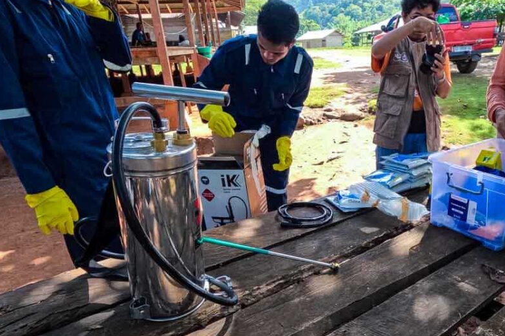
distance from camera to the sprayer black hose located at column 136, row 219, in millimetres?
~960 millimetres.
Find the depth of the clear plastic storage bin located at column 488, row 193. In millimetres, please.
~1466 millimetres.
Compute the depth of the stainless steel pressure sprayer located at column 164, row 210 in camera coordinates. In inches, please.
~42.5 inches.
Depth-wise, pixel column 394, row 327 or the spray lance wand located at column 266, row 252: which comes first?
Pixel column 394, row 327.
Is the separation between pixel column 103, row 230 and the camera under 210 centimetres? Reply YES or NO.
YES.
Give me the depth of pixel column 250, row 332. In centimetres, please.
~112.9 centimetres.
